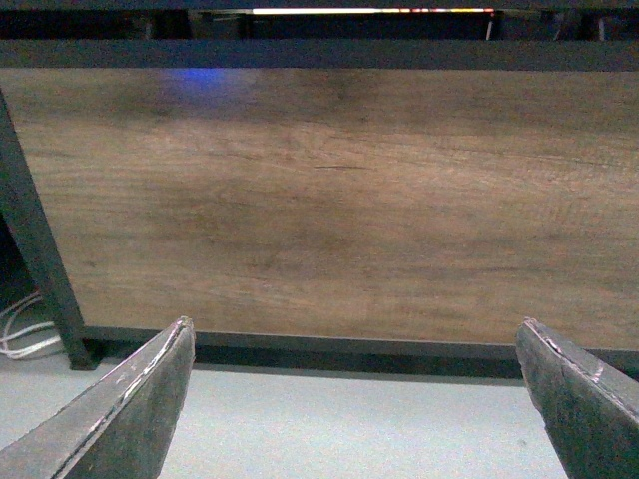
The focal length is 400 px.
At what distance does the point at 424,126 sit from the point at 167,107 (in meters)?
0.302

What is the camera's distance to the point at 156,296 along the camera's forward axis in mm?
623

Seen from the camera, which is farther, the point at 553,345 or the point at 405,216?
the point at 405,216

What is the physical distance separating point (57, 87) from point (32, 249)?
24.8 cm

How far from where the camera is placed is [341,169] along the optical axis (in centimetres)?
49.3

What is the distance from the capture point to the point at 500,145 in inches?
18.34

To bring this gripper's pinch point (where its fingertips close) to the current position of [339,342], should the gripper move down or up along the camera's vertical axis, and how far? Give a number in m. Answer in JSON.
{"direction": "down", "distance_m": 0.143}

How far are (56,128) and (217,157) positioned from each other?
0.199m

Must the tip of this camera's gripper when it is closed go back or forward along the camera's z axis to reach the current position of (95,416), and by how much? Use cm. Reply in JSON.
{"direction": "back", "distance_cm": 3.3}

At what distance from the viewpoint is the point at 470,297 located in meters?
0.591

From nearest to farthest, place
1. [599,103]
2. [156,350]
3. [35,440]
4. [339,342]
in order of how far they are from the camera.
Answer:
[35,440] < [156,350] < [599,103] < [339,342]

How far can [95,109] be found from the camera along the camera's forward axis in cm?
46.8

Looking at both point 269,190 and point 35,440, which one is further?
point 269,190

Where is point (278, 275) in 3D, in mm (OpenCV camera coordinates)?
(-61, 47, 590)

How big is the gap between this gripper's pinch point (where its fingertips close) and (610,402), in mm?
54

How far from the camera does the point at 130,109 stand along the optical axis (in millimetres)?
466

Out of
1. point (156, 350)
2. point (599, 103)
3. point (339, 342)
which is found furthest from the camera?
point (339, 342)

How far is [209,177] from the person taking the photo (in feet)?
1.667

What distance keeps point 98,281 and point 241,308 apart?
22.4 centimetres

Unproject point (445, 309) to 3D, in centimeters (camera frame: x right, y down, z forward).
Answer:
(19.4, 10.1, 60.8)

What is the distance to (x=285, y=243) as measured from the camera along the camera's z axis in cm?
55.7

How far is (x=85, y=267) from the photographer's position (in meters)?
0.598

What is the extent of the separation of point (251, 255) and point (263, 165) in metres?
0.141

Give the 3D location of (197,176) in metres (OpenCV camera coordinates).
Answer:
(-0.156, -0.087, 0.508)

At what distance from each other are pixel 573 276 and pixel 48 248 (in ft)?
2.475

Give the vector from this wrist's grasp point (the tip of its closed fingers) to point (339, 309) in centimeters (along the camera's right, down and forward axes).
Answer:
(2.5, 8.0, 52.2)

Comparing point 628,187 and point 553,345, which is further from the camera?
point 628,187
